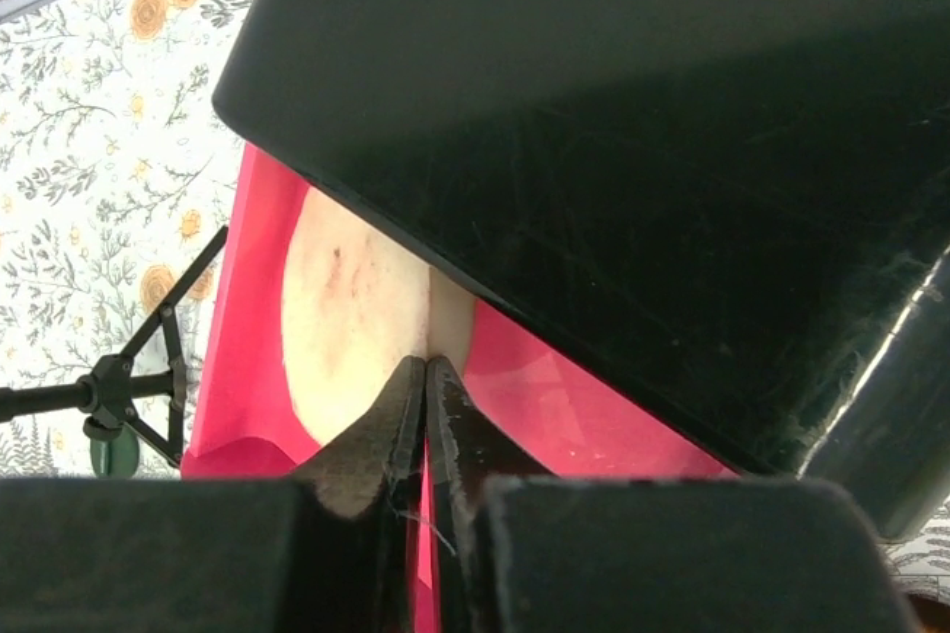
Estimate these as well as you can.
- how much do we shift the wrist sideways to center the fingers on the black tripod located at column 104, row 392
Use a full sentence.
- The arm's lateral step to align the jaws with the black tripod located at column 104, row 392 is 18.7 centimeters left.
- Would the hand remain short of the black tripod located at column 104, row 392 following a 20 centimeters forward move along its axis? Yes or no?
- No.
